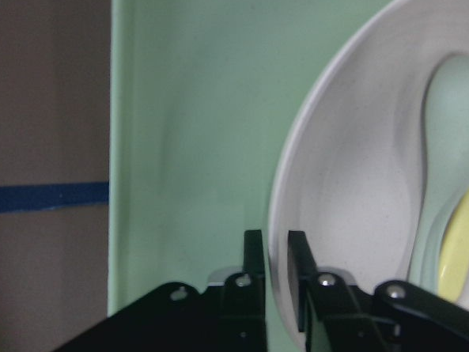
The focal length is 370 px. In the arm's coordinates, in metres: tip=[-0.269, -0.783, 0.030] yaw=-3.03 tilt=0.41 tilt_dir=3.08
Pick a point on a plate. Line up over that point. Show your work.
Plate: at (349, 186)
Spot straight below the gripper: (275, 255)
Offset right in the image: about 0.048 m
Offset up in the image: about 0.020 m
Image right, in the arm's axes = (cos(yaw), sin(yaw)) = (cos(-3.03), sin(-3.03)) = (-0.994, -0.111)
Image up, in the arm's axes = (-sin(yaw), cos(yaw)) = (0.111, -0.994)
Move = offset right * image right + offset up * image up = 0.048 * (-0.994, -0.111) + 0.020 * (0.111, -0.994) = (-0.045, -0.025) m
Goal = tip + move = (-0.269, -0.783) + (-0.045, -0.025) = (-0.314, -0.808) m
Length of the move = sqrt((-0.045)^2 + (-0.025)^2) = 0.051 m
Already lined up (within 0.02 m)? 0.051 >= 0.02, so no
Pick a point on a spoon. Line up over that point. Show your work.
Spoon: at (459, 105)
Spot straight below the gripper: (275, 255)
Offset right in the image: about 0.095 m
Offset up in the image: about 0.059 m
Image right, in the arm's axes = (cos(yaw), sin(yaw)) = (cos(-3.03), sin(-3.03)) = (-0.994, -0.111)
Image up, in the arm's axes = (-sin(yaw), cos(yaw)) = (0.111, -0.994)
Move = offset right * image right + offset up * image up = 0.095 * (-0.994, -0.111) + 0.059 * (0.111, -0.994) = (-0.088, -0.069) m
Goal = tip + move = (-0.269, -0.783) + (-0.088, -0.069) = (-0.357, -0.852) m
Length of the move = sqrt((-0.088)^2 + (-0.069)^2) = 0.112 m
Already lined up (within 0.02 m)? 0.112 >= 0.02, so no
